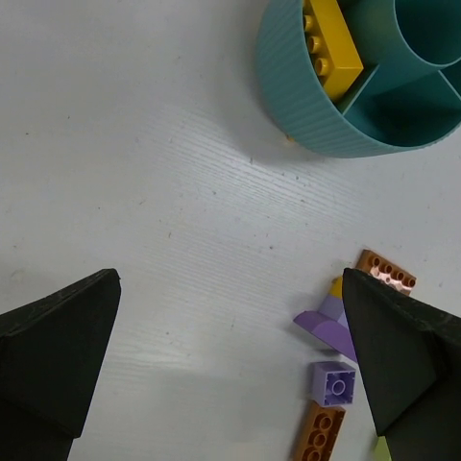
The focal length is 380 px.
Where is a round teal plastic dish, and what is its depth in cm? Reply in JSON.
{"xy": [317, 106], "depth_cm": 22.8}
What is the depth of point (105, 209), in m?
0.268
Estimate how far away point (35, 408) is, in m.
0.091
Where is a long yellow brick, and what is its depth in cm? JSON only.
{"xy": [331, 48], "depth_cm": 21.1}
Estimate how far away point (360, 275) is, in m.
0.133
